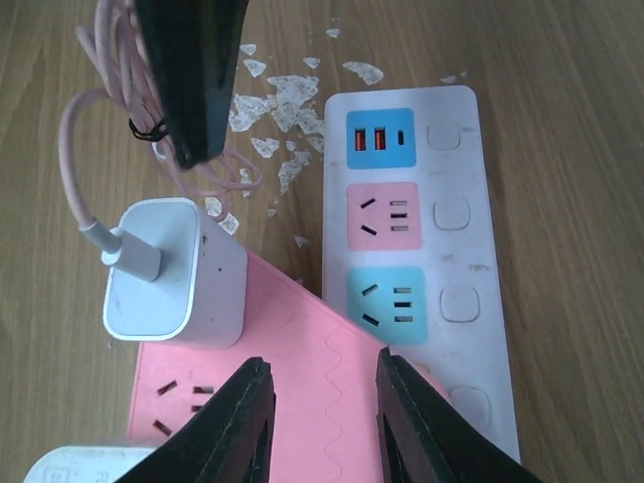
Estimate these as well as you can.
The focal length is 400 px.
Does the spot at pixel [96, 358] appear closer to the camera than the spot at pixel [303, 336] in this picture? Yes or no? No
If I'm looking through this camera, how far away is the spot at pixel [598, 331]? 18.7 cm
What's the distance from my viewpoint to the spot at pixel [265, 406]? 8.8 cm
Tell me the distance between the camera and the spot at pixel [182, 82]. 6.8 cm
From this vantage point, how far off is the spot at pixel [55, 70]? 28.2 cm
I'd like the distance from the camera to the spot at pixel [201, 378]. 14.3 cm
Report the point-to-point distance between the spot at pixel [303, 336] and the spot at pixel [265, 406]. 5.5 cm
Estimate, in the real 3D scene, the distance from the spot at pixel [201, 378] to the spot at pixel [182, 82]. 10.9 cm
